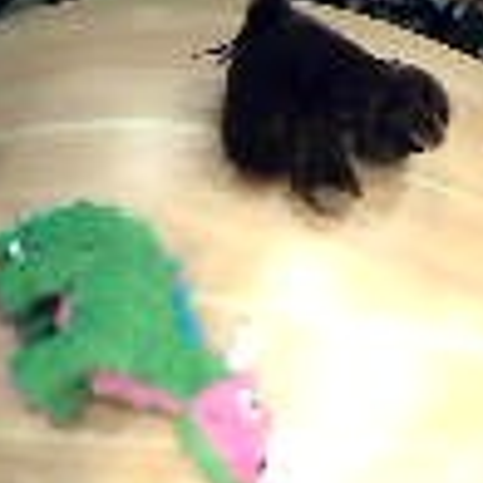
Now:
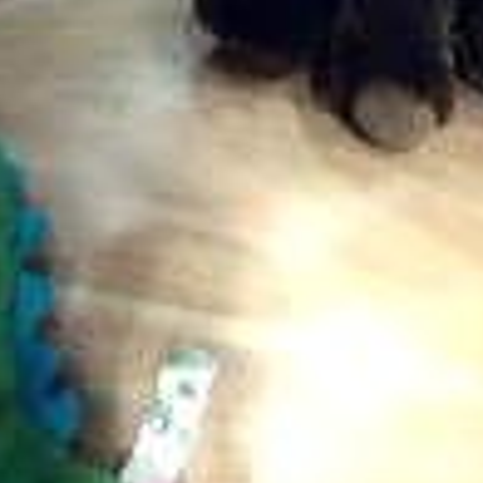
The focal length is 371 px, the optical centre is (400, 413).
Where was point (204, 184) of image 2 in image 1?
[249, 245]
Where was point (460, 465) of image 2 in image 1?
[397, 372]
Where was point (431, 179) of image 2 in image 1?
[361, 226]
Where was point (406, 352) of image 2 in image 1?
[357, 314]
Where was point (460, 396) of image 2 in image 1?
[391, 335]
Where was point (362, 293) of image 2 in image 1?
[331, 288]
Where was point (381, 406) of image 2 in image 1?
[347, 341]
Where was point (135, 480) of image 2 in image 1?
[233, 371]
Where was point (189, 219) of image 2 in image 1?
[245, 262]
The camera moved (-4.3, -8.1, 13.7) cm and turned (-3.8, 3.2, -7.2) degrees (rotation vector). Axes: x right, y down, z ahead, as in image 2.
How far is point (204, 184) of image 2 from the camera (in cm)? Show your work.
In image 1: (249, 245)
Lens distortion: too large to triangulate
Estimated depth ≈ 11.3 cm
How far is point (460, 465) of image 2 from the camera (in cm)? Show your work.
In image 1: (397, 372)
Lens distortion: small
Corrected for the turn = (397, 372) rotated by (3.8, -3.2, 7.2) degrees = (383, 345)
Parallax in y = 345 - 465 = -120 px
Pixels from centre = 345 - 413 = -68 px
Depth = (focal length · move down - pixels from centre · move ahead) / parallax = (371 · (-8.1) - (-68) · 13.7) / (-120) = (-3005.1 - (-931.6)) / (-120) = -2073.5 / (-120) = 17.3 cm
